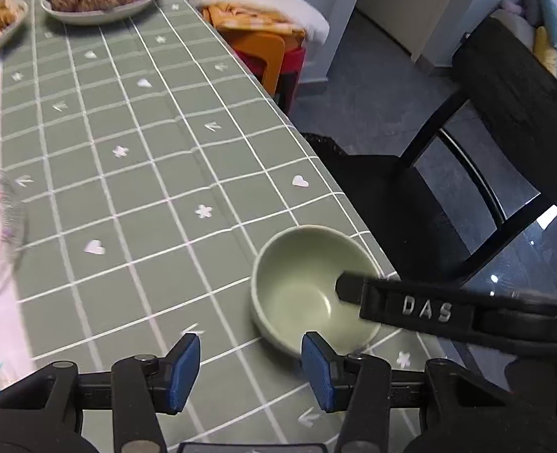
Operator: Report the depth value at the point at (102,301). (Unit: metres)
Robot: about 0.260 metres
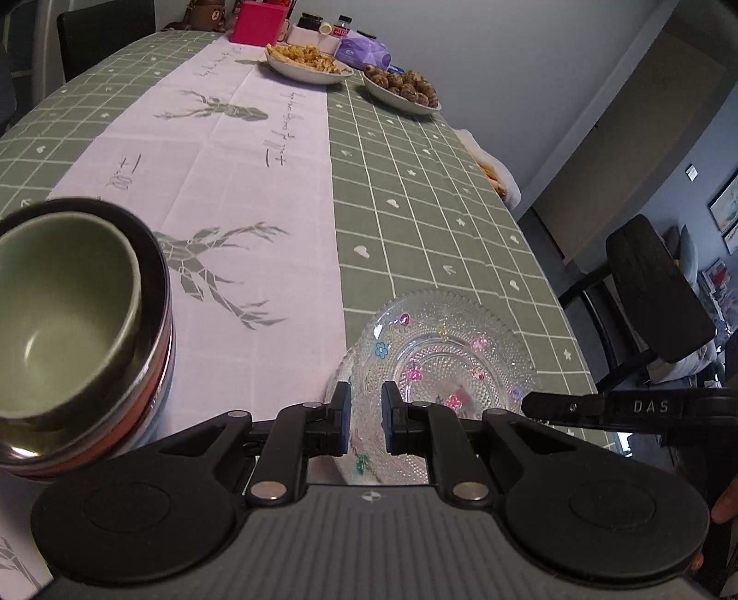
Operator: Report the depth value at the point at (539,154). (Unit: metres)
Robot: about 1.353 metres
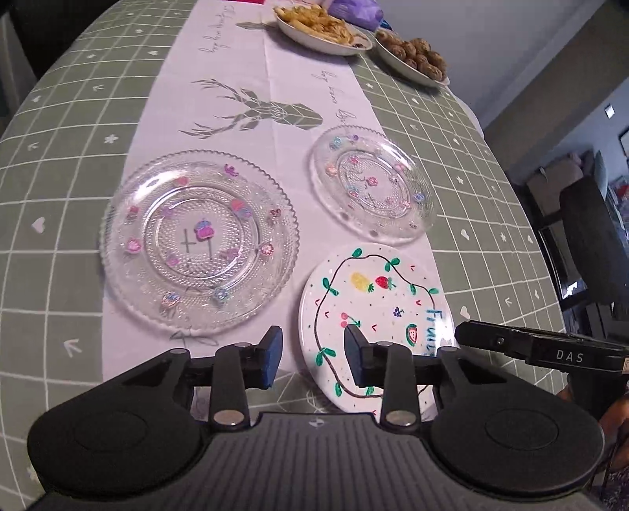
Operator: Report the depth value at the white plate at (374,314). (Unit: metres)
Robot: about 0.233 metres
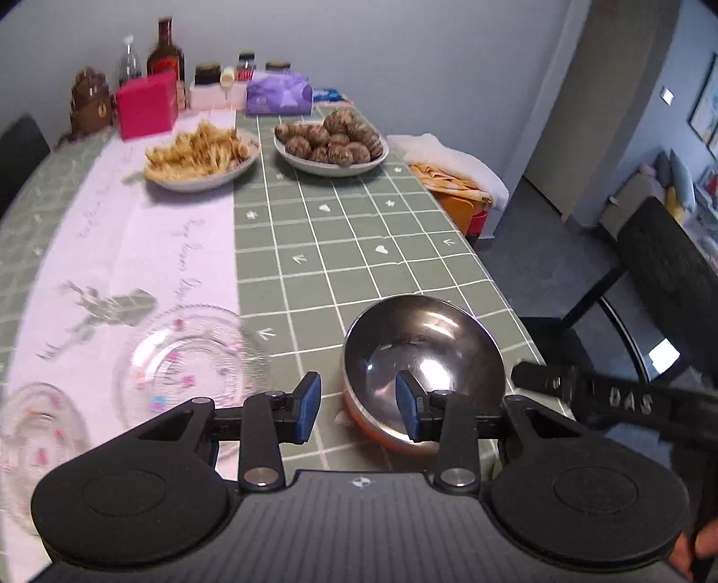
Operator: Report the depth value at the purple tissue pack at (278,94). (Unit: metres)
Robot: about 0.619 metres
